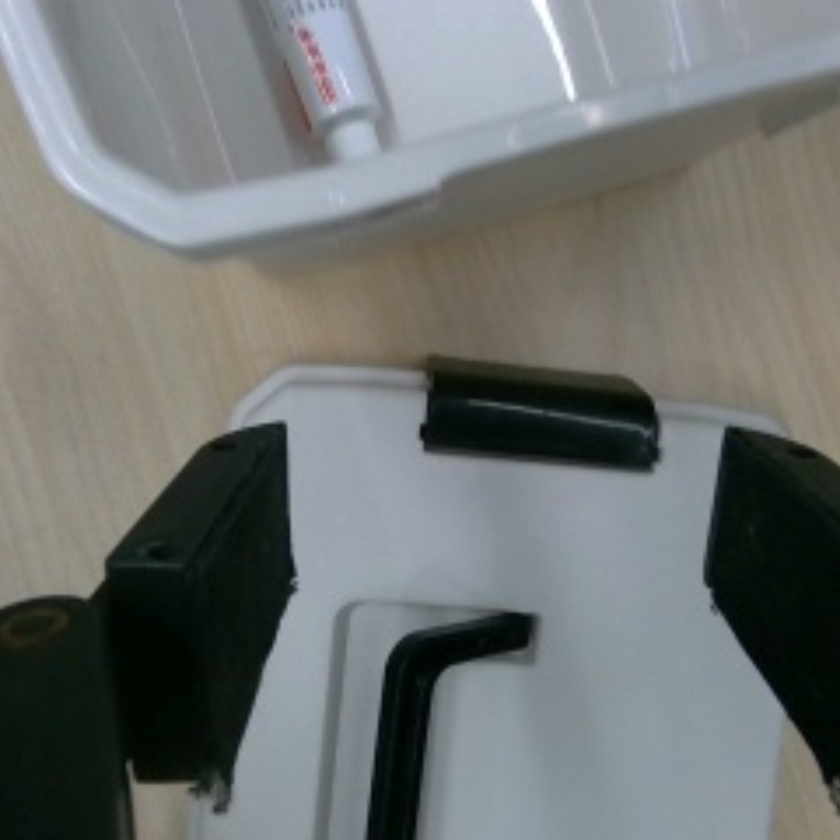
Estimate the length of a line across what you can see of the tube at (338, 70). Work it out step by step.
True span: about 2.0 cm
Endpoints: (294, 85), (364, 62)
Apparent span = sqrt((364 - 294)^2 + (85 - 62)^2) = 74 px
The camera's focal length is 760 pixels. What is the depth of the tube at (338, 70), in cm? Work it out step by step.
Depth = focal length * true span / apparent span = 760 * 2.0 / 74 = 20.5 cm
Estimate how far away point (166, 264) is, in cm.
23.0
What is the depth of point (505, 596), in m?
0.223
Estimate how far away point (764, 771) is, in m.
0.246
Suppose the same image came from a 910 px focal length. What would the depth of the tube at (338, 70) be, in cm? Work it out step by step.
Depth = focal length * true span / apparent span = 910 * 2.0 / 74 = 24.6 cm
